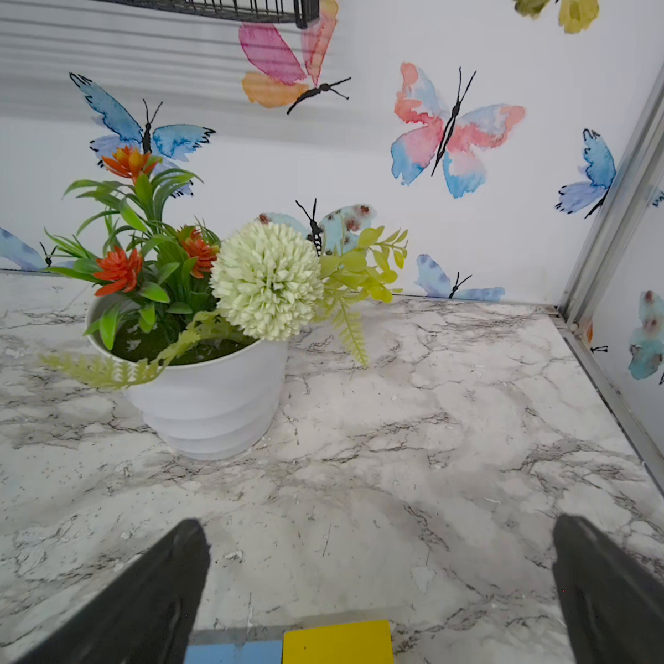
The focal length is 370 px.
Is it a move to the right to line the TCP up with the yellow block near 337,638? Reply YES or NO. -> NO.
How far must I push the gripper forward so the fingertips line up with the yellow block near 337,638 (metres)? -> 0.052
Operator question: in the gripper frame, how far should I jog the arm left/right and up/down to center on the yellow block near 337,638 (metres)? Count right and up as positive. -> (-0.021, -0.150)
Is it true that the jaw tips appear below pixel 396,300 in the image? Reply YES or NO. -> YES.
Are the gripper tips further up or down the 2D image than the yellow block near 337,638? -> Up.
